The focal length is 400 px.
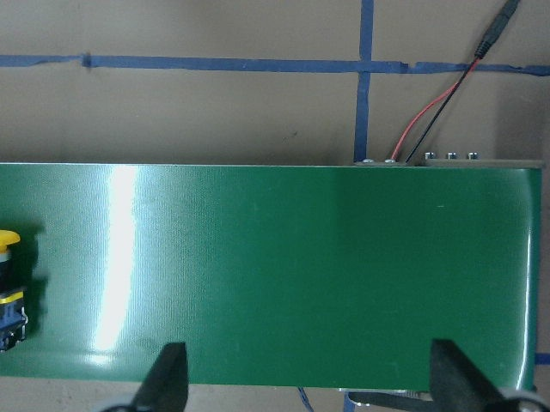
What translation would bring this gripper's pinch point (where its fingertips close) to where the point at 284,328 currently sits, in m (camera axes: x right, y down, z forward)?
(-0.007, 0.026, 0.112)

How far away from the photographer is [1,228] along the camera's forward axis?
0.920ft

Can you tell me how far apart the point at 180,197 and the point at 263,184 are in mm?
58

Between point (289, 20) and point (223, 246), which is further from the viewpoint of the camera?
point (289, 20)

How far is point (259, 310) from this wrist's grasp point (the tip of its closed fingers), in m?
0.12

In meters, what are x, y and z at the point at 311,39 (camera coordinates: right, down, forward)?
(0.029, -0.140, 0.335)

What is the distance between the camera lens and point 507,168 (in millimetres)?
263

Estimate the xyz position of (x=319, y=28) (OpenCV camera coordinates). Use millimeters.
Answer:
(36, -149, 335)

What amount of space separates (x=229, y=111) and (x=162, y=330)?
18.2 cm

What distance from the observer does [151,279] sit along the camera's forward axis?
0.905 ft

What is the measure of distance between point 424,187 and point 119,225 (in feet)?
0.68

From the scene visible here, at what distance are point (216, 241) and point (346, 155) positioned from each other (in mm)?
136

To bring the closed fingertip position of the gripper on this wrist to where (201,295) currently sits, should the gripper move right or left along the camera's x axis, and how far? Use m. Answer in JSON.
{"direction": "left", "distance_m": 0.063}

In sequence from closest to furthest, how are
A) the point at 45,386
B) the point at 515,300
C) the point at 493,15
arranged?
the point at 515,300 → the point at 493,15 → the point at 45,386

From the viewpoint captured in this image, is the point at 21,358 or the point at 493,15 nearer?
the point at 21,358

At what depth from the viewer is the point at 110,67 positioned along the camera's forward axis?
343 mm

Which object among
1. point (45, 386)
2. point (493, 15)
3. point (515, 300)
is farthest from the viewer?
point (45, 386)

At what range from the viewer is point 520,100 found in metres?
0.33

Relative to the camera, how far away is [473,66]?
0.33 m

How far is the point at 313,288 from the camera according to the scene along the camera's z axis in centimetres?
27.1

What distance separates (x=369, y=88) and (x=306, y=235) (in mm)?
146

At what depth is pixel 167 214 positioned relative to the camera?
0.27 metres

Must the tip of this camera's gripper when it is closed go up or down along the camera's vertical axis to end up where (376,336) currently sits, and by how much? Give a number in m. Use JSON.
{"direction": "down", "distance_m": 0.031}

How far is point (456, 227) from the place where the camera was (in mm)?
266

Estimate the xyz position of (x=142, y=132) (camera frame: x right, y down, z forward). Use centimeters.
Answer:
(-11.6, -6.3, 34.3)

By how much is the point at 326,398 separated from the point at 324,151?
21.3cm

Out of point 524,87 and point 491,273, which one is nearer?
point 491,273
